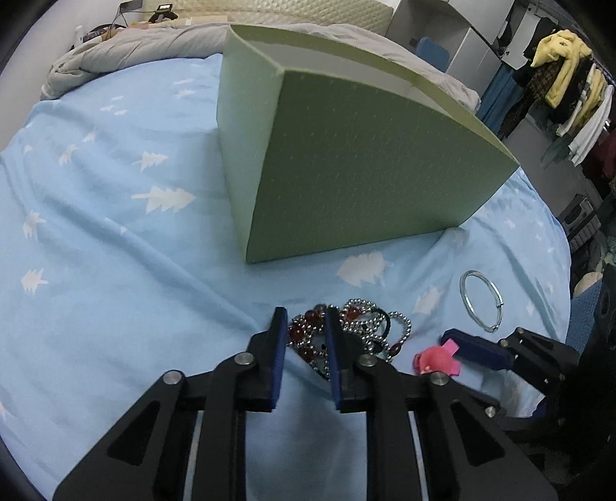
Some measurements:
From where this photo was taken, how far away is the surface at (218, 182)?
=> approx. 16.3 cm
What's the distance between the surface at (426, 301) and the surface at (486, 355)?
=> approx. 6.1 cm
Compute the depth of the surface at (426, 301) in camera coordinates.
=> approx. 14.7 cm
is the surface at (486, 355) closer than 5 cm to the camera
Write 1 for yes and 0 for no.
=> 0
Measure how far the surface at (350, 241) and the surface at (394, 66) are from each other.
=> approx. 23.1 cm
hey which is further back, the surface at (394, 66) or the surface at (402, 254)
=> the surface at (394, 66)
